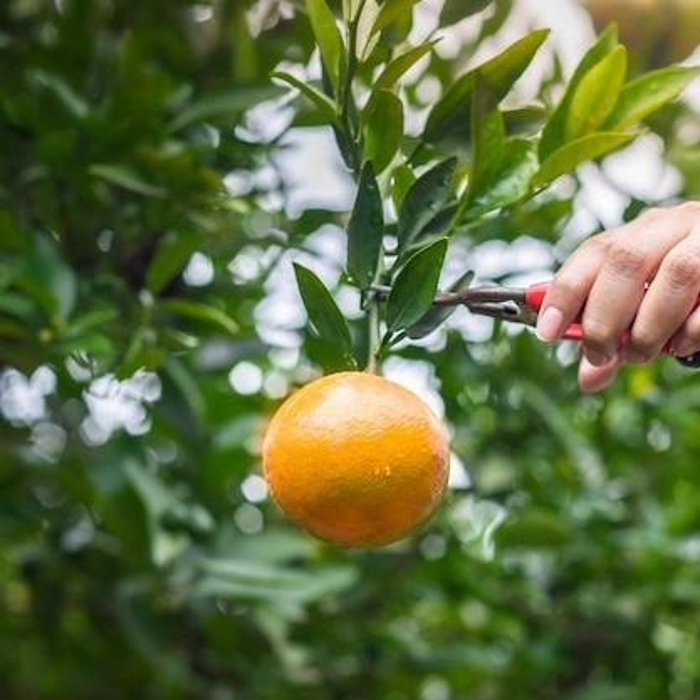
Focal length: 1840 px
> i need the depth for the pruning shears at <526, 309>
about 80.3 centimetres
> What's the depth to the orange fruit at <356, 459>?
about 74.5 centimetres
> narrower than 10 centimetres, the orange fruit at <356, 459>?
yes
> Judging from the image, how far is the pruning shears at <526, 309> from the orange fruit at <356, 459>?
about 10.9 centimetres
